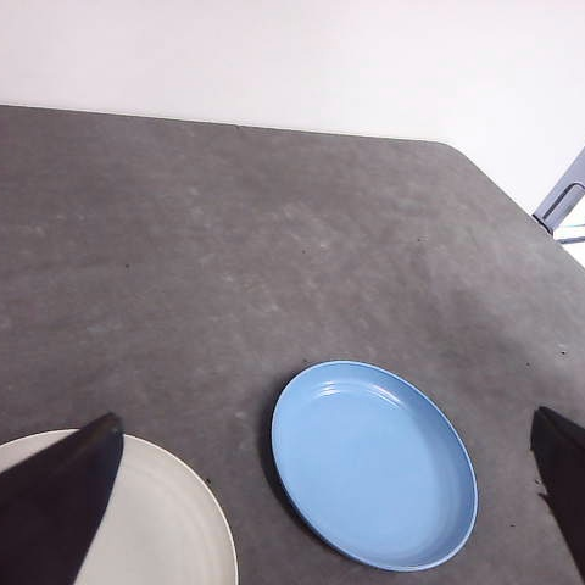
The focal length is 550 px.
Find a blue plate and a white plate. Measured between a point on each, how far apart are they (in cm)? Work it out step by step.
Blue plate: at (373, 462), depth ≈ 50.1 cm
White plate: at (165, 533), depth ≈ 39.0 cm
Gap across the image ≈ 15.6 cm
Depth gap = 50.1 - 39.0 = 11.1 cm
Distance = sqrt(gap across the image^2 + depth gap^2) = sqrt(15.6^2 + 11.1^2) = 19.1 cm
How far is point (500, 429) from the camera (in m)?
0.617
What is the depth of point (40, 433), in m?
0.405
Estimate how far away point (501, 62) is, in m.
1.108
